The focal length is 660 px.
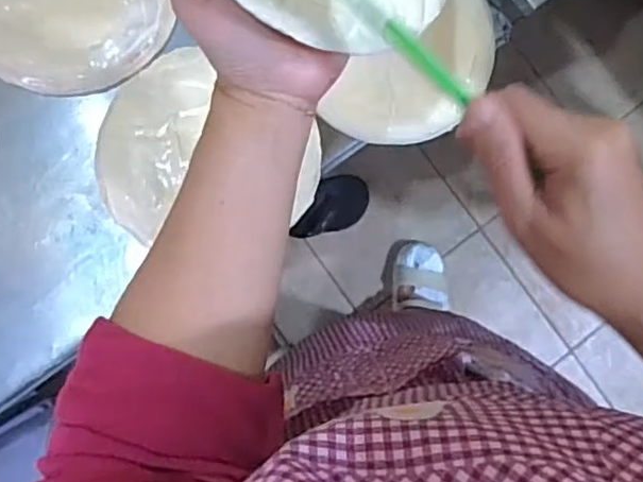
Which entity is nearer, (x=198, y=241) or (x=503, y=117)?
(x=503, y=117)

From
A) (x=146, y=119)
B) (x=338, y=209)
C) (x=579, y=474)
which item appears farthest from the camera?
(x=338, y=209)

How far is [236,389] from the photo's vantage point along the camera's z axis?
333 mm

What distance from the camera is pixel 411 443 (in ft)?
0.80

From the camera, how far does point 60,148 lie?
0.62 meters

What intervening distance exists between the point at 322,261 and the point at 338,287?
0.190 ft

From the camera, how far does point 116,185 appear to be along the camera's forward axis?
0.60 m

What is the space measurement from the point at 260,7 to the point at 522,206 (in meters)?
0.15

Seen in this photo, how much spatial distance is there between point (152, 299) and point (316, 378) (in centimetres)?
24.2

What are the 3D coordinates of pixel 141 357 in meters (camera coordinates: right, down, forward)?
(-0.083, 0.052, 0.324)

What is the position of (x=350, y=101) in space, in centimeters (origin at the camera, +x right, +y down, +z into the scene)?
(2.7, -13.2, 61.0)

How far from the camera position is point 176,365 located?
1.055 feet

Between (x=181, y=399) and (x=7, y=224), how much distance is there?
38.5 centimetres

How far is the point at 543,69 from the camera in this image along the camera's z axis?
1.34 metres

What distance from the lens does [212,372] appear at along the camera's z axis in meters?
0.32

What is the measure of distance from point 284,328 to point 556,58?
31.01 inches

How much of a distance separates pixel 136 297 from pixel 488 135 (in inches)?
7.37

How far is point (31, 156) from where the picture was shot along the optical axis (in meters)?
0.62

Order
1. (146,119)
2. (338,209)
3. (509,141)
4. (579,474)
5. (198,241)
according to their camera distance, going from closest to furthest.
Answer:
(579,474), (509,141), (198,241), (146,119), (338,209)

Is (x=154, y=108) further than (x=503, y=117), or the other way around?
(x=154, y=108)

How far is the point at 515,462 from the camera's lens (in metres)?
0.23

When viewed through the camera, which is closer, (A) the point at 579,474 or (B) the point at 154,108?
(A) the point at 579,474

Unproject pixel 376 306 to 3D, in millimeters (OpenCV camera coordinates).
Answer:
(109, 121, 1329)
